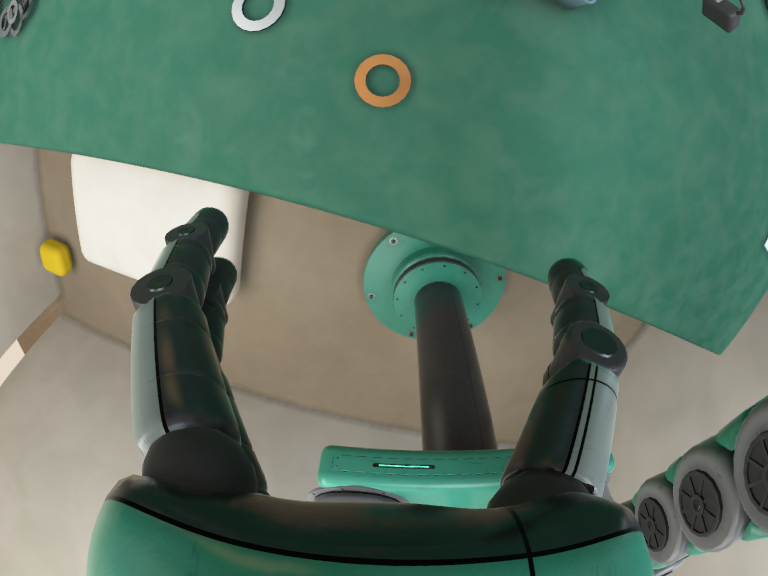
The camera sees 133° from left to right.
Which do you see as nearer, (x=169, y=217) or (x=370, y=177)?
(x=370, y=177)

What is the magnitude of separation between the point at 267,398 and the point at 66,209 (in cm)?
153.0

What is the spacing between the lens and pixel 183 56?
0.24m

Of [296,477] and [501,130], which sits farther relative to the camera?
[296,477]

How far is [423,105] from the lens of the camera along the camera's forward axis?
0.28 m

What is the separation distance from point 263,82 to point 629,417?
190.8cm

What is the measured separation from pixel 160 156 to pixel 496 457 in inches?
26.34

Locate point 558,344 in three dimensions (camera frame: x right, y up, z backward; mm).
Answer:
(53, -17, -89)

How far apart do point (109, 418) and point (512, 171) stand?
1965 mm

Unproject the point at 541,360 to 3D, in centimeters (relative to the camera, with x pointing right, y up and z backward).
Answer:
(78.5, -36.1, -149.1)

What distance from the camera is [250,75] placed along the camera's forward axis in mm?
259

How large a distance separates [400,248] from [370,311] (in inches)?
13.23

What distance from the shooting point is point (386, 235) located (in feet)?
3.70

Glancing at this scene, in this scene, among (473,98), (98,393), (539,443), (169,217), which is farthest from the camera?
(98,393)

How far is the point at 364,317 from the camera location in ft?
4.49

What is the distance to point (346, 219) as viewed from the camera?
1129 millimetres

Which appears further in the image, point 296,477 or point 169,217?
point 296,477

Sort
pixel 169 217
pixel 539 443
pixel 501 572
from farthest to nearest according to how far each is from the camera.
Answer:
1. pixel 169 217
2. pixel 539 443
3. pixel 501 572

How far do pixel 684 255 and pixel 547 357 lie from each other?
1.26 m

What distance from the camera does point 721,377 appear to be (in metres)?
0.82

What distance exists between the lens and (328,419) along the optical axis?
1740 millimetres

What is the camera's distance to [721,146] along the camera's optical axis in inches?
9.71

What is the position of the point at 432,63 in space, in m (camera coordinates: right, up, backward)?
(0.045, 0.207, -0.253)
